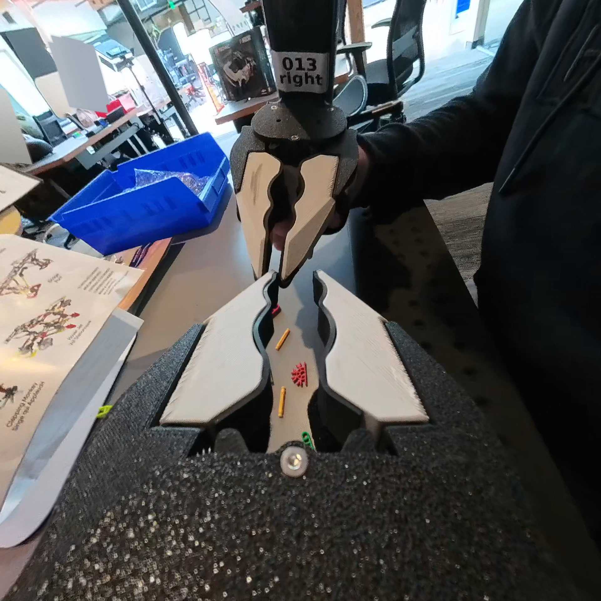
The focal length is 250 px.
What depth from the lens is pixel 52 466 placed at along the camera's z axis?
0.814ft

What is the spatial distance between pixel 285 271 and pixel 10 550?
33.3 centimetres

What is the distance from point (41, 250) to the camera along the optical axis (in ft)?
0.696

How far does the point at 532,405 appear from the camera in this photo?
17.3 cm

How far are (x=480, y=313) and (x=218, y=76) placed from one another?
2.037 m

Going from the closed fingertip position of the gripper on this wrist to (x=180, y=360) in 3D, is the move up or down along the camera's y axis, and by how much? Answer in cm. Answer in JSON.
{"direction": "down", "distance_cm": 3.4}

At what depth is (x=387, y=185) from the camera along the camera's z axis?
298mm

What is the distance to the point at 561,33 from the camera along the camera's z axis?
16.7 centimetres

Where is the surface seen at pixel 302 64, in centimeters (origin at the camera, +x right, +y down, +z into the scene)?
(0.1, -16.4, 17.5)

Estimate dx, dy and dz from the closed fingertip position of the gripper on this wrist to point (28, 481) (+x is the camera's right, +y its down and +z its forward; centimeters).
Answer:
(-18.5, 13.8, 1.9)

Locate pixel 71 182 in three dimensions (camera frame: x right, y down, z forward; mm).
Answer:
(-1755, -902, 1930)

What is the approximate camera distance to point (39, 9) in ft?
13.011

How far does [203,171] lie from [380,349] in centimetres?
64.5

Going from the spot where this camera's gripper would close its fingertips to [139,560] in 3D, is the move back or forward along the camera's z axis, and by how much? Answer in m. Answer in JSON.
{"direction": "back", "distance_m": 0.112}

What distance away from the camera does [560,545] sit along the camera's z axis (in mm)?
120

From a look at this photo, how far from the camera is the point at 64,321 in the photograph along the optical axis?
0.185 m

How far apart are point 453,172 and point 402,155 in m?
0.073

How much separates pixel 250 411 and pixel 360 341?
0.042m

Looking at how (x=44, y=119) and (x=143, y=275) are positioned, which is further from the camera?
(x=44, y=119)

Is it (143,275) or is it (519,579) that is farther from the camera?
(143,275)

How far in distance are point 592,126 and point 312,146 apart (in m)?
0.164

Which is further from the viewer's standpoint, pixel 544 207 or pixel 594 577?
pixel 544 207

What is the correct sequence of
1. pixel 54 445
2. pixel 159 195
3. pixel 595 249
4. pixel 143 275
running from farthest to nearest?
pixel 159 195 → pixel 143 275 → pixel 54 445 → pixel 595 249

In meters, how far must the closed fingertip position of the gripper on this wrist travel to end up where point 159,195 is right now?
0.398

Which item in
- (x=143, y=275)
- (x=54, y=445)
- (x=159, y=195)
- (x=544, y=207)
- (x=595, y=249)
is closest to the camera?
(x=595, y=249)

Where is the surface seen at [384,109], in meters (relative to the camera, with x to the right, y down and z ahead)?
(0.146, -0.333, 0.439)

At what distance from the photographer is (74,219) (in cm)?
46.3
